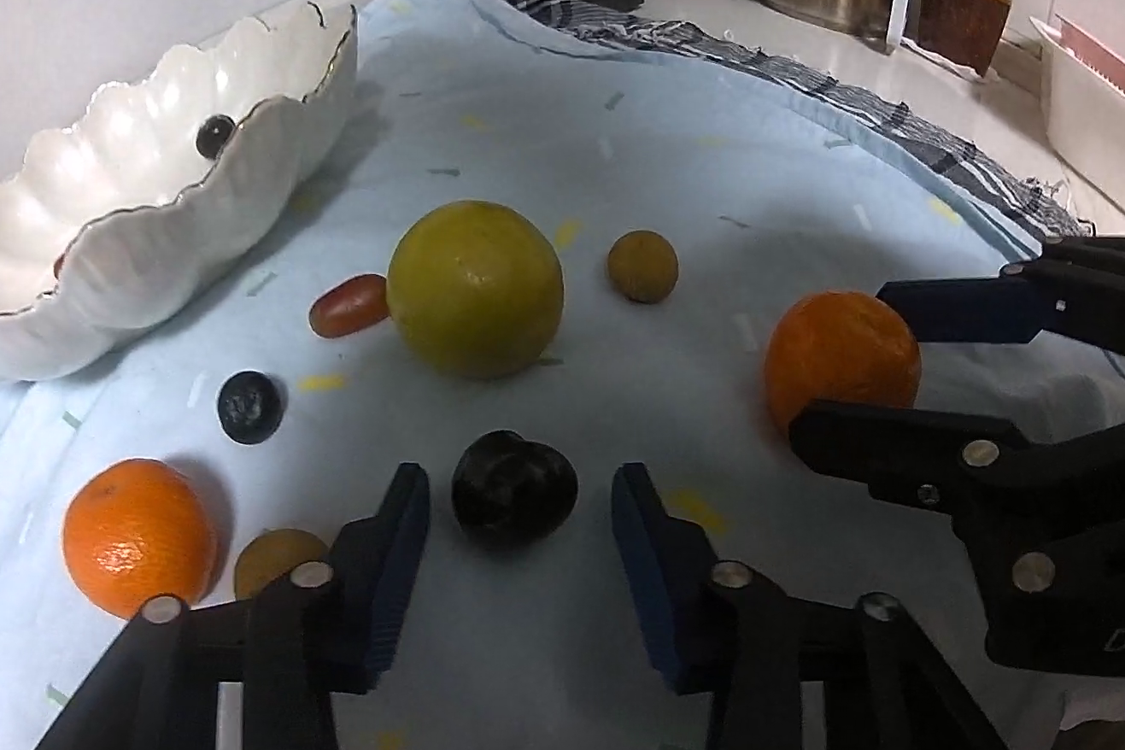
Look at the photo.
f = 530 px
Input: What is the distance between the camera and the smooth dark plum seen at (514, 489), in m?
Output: The camera is 0.110 m from the smooth dark plum seen at (514, 489).
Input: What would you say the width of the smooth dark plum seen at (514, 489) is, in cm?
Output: About 2.8 cm.
